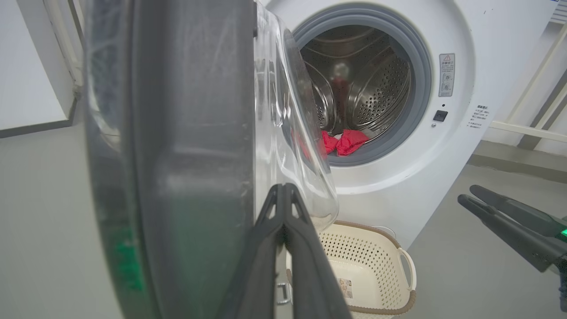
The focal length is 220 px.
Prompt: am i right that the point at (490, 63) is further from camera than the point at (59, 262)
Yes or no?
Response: no

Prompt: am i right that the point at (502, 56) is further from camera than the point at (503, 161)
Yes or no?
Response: no

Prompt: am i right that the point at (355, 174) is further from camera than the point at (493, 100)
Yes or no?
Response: yes

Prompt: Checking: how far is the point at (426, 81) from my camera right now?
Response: 41.8 cm

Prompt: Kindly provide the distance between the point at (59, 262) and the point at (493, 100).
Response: 114.5 cm

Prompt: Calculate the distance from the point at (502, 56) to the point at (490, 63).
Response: 1.9 cm

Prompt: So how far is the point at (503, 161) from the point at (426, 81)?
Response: 131.9 cm

